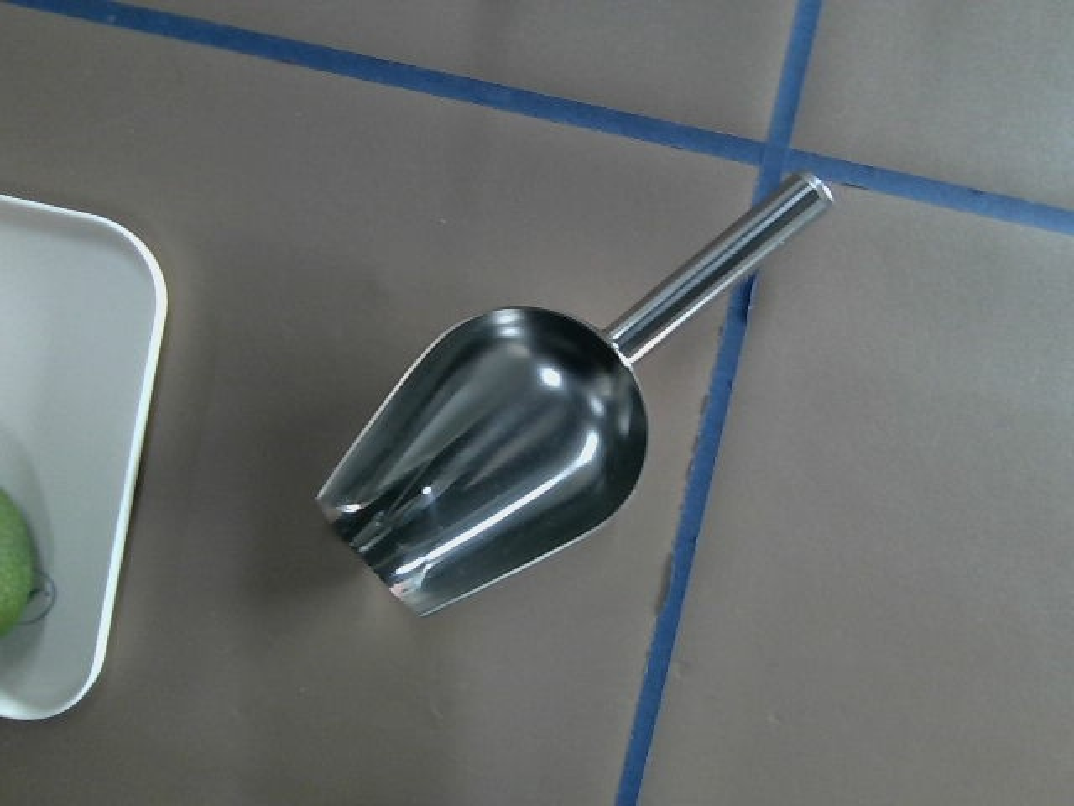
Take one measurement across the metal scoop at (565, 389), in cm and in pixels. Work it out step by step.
True size ≈ 23.1 cm
Edge pixels: (372, 566), (798, 176)
Apparent size = √((798 − 372)² + (566 − 176)²) = 578 px
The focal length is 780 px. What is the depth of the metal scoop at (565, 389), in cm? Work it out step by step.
Distance from the camera = focal length × true size ÷ apparent size = 780 × 23.1 ÷ 578 = 31.2 cm
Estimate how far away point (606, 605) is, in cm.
35.0
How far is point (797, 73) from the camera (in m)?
0.331
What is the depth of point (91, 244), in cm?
33.3
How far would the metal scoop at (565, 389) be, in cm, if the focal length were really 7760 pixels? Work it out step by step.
Distance from the camera = focal length × true size ÷ apparent size = 7760 × 23.1 ÷ 578 = 310.1 cm
